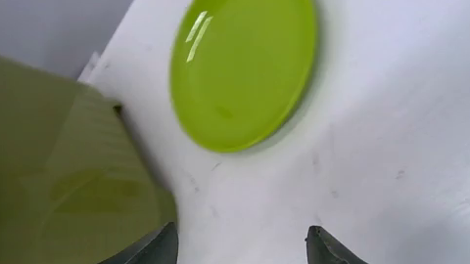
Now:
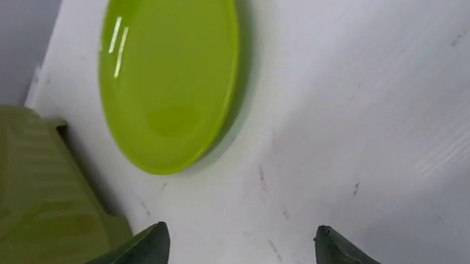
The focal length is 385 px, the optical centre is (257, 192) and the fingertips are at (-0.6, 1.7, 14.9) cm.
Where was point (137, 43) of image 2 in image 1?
[215, 37]
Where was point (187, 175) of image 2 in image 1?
[243, 156]
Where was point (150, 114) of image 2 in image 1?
[216, 100]
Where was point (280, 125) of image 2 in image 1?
[339, 119]
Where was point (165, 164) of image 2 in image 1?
[224, 144]
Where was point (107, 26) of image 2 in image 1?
[188, 18]
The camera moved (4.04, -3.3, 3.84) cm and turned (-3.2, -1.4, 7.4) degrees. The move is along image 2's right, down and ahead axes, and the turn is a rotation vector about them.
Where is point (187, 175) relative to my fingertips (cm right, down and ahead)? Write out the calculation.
Match in image 1: (243, 156)
Lens distortion: small
Corrected for the turn = (243, 156) rotated by (3.2, 1.4, -7.4) degrees = (246, 136)
Parallax in x = 246 - 187 = 59 px
Pixels from centre = 246 - 257 = -11 px
Depth = (focal length · move right - pixels from centre · move ahead) / parallax = (385 · 4.04 - (-11) · 3.84) / 59 = (1555.4 - (-42.24)) / 59 = 1597.64 / 59 = 27.1 cm
Right of the camera = (x - centre x) · depth / focal length = (187 - 257) · 27.1 / 385 = -4.9 cm
Down from the camera = (y - centre y) · depth / focal length = (175 - 192) · 27.1 / 385 = -1.2 cm
Offset = (right, down, depth) - fingertips = (-4.9, -1.2, 27.1) - (-0.6, 1.7, 14.9) = (-4.3, -2.9, 12.2) cm
Is that point where the fingertips would close? no
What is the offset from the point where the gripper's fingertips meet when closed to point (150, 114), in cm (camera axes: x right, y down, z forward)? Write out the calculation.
Match in image 1: (216, 100)
Lens distortion: small
Corrected for the turn = (216, 100) rotated by (3.2, 1.4, -7.4) degrees = (212, 83)
Parallax in x = 212 - 150 = 62 px
Pixels from centre = 212 - 257 = -45 px
Depth = (focal length · move right - pixels from centre · move ahead) / parallax = (385 · 4.04 - (-45) · 3.84) / 62 = (1555.4 - (-172.8)) / 62 = 1728.2 / 62 = 27.9 cm
Right of the camera = (x - centre x) · depth / focal length = (150 - 257) · 27.9 / 385 = -7.8 cm
Down from the camera = (y - centre y) · depth / focal length = (114 - 192) · 27.9 / 385 = -5.7 cm
Offset = (right, down, depth) - fingertips = (-7.8, -5.7, 27.9) - (-0.6, 1.7, 14.9) = (-7.2, -7.4, 13.0) cm
Is that point where the fingertips would close? no
